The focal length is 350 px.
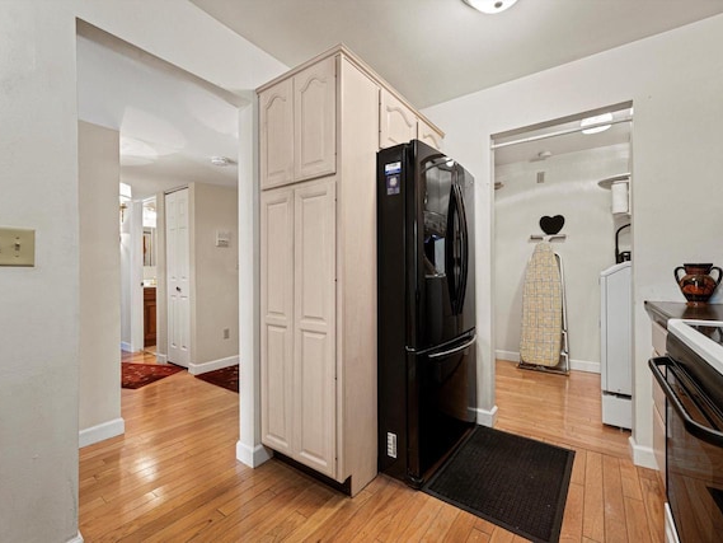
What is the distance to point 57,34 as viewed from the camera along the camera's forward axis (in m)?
1.35

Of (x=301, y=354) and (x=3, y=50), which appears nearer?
(x=3, y=50)

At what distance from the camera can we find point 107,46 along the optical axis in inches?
62.2

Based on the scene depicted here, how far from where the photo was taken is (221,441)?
7.98 feet

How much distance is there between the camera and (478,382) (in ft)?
8.88

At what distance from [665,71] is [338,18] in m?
1.93

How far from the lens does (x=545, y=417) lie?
9.10 ft

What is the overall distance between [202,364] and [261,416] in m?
2.48

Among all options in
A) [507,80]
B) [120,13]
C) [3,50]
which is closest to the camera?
[3,50]

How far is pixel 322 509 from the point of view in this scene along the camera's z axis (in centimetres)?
171

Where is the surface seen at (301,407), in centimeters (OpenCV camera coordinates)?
(-33, 74, 189)

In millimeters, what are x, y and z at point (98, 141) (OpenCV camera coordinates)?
(-1891, -930, 2469)

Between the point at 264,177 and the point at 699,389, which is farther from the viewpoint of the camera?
the point at 264,177

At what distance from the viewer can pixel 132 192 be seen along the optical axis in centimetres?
497

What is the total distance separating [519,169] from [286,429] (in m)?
4.14

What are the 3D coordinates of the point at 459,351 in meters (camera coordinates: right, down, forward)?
(0.62, 0.51, 2.21)

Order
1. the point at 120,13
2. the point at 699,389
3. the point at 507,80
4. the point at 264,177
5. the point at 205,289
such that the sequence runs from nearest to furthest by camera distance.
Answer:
the point at 699,389
the point at 120,13
the point at 264,177
the point at 507,80
the point at 205,289

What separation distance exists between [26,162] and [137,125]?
70.4 inches

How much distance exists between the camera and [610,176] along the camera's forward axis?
390 centimetres

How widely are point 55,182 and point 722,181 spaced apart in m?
3.23

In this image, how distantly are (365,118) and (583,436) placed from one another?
257 cm

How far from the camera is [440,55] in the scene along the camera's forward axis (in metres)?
2.27
